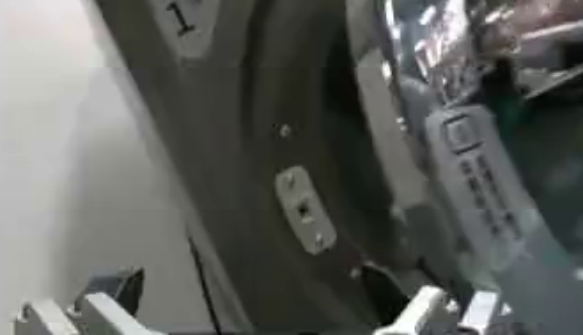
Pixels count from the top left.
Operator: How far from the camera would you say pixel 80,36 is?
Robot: I'd estimate 1176 mm.
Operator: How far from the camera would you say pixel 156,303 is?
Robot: I'd estimate 1187 mm.
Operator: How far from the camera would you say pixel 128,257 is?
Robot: I'd estimate 1181 mm.
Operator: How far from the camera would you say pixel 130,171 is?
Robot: I'd estimate 1188 mm.
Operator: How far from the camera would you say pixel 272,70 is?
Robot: I'd estimate 556 mm.
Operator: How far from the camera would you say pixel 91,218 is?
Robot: I'd estimate 1168 mm.
